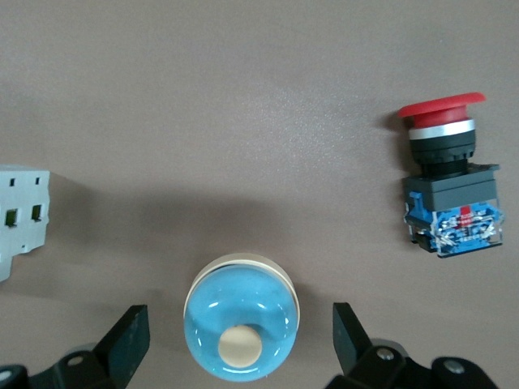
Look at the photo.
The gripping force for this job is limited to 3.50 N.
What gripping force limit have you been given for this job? My gripping force limit for this job is 3.50 N.
Could you estimate how far the blue bell located at (242, 328) is from the camera, in inches? Number only. 5.6
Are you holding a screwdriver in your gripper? No, there is no screwdriver in my gripper.
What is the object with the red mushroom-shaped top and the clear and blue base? An emergency stop button
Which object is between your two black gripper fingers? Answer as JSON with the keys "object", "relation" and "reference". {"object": "shiny blue dome with a cream knob", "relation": "between", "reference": "black gripper fingers"}
